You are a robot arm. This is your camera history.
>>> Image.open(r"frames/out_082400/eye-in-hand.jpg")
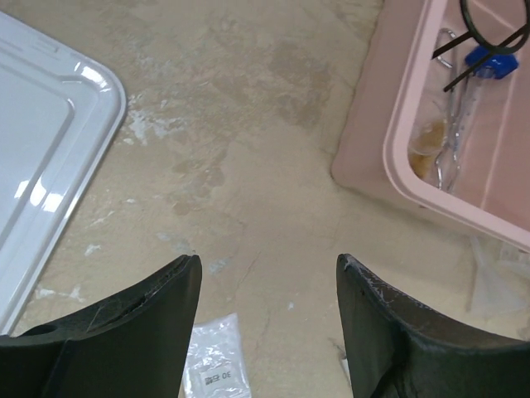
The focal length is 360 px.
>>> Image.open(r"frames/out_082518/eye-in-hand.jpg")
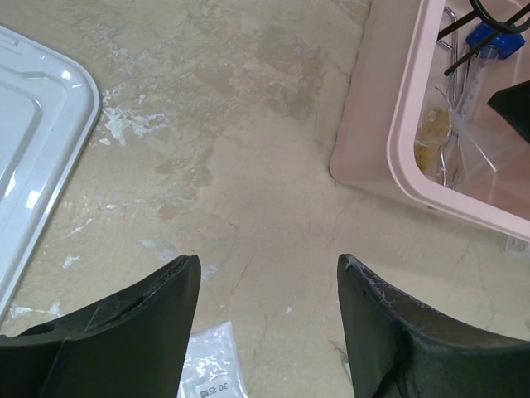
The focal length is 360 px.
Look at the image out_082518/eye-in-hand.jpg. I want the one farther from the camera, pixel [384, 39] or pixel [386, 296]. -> pixel [384, 39]
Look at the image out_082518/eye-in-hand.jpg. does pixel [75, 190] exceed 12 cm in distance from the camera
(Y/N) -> Y
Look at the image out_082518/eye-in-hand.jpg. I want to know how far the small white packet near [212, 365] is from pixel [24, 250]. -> 17.5 cm
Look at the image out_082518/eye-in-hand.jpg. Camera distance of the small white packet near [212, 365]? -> 31.3 cm
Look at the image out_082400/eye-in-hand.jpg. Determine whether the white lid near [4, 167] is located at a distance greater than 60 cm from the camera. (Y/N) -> N
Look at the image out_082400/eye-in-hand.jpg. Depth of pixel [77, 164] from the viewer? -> 29.8 cm
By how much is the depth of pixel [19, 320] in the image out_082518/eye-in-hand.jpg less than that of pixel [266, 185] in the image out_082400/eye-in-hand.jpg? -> 8.0 cm
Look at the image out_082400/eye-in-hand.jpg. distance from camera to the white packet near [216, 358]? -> 33.2 cm
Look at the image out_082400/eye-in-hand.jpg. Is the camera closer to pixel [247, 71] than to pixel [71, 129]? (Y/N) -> N
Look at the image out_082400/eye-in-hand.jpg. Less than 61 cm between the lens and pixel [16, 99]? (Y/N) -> Y
